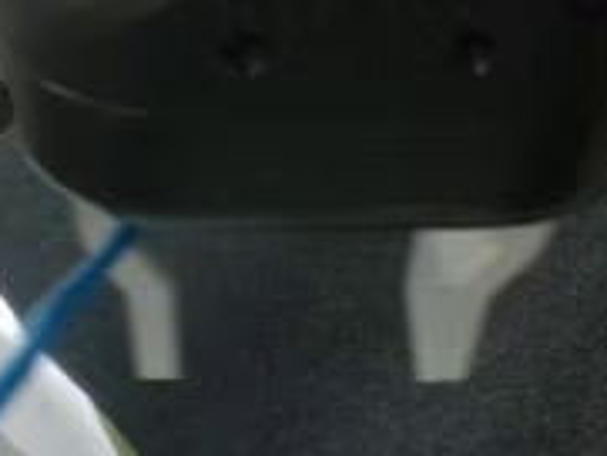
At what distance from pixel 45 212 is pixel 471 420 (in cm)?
40.6

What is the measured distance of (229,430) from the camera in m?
0.805

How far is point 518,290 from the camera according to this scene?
68.3 cm

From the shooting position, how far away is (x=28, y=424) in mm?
634

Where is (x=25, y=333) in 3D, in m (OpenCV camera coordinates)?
(-0.230, 0.087, 0.824)

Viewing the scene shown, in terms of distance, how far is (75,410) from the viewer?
2.515ft

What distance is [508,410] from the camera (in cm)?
61.0

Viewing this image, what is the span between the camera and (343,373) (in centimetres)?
77.6

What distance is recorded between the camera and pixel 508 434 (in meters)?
0.595

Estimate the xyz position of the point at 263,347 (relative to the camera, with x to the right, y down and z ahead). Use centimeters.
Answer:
(-3.2, 9.6, 82.1)

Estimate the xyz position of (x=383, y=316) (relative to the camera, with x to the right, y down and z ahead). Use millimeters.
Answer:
(62, 69, 787)

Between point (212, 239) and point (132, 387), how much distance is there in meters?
0.138

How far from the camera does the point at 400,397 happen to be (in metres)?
0.717

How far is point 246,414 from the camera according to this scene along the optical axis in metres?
0.806

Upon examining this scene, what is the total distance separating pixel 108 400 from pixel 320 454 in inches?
7.62

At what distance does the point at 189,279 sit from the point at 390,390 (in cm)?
19.8
